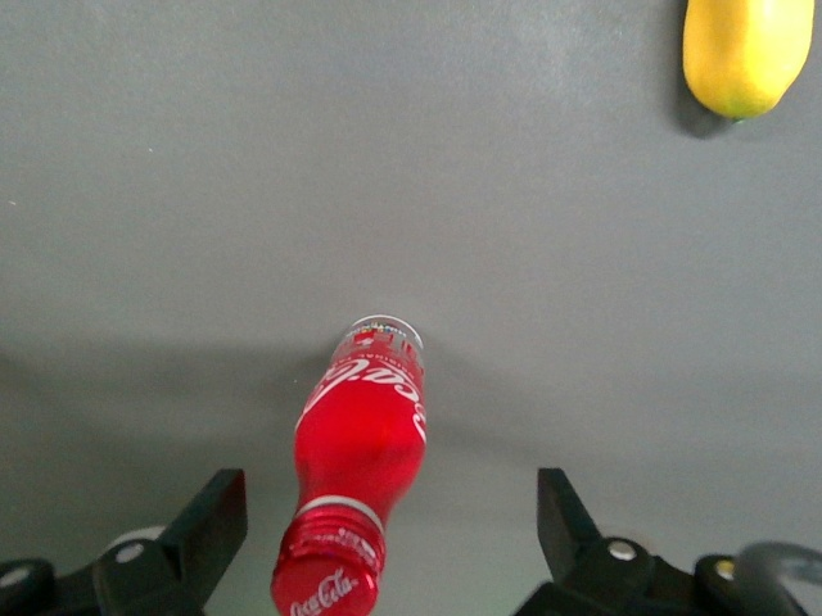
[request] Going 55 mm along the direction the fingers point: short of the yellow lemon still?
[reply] yes
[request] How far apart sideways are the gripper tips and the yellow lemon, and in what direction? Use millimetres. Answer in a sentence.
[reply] Measured sideways from the fingers, the position of the yellow lemon is 164 mm to the right.
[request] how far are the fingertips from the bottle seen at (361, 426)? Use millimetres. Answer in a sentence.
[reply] The Euclidean distance from the gripper fingertips to the bottle is 19 mm.
